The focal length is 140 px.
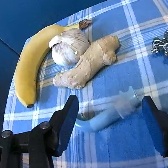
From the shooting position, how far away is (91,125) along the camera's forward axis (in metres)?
0.13

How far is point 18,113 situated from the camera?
8.41 inches

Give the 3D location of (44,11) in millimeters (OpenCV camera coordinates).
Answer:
(-129, -211, 371)

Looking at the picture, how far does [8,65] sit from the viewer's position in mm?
480

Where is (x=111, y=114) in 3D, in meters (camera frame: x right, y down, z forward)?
(0.024, 0.028, 0.123)

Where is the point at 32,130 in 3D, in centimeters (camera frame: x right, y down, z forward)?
(-3.3, 3.0, 8.1)

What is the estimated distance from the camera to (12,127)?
208 mm

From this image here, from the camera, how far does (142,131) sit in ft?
0.37

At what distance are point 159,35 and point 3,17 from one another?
1.378ft

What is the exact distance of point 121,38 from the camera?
0.16 meters

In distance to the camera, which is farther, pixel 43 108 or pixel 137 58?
pixel 43 108

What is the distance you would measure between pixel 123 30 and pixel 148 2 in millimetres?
65

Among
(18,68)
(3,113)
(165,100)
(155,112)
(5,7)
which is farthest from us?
(3,113)

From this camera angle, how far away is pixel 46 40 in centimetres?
21.6

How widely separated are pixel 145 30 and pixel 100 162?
0.16 m

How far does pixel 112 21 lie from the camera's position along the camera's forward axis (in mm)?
183

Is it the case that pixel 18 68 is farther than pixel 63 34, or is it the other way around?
pixel 18 68

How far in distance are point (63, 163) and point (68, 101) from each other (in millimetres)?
80

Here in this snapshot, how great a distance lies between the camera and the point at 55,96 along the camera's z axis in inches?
7.18

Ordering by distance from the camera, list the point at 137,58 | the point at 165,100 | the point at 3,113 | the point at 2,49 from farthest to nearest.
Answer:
1. the point at 3,113
2. the point at 2,49
3. the point at 137,58
4. the point at 165,100

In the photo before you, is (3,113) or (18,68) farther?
(3,113)

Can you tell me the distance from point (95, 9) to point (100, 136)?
0.20 metres

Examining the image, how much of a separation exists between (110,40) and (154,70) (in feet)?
0.19
